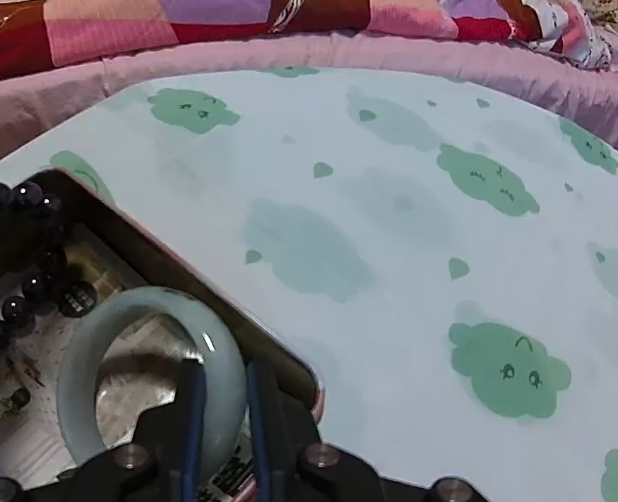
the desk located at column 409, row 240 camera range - 0.21 metres
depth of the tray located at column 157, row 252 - 0.14 metres
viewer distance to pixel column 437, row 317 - 0.19 metres
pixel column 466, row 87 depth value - 0.31 metres
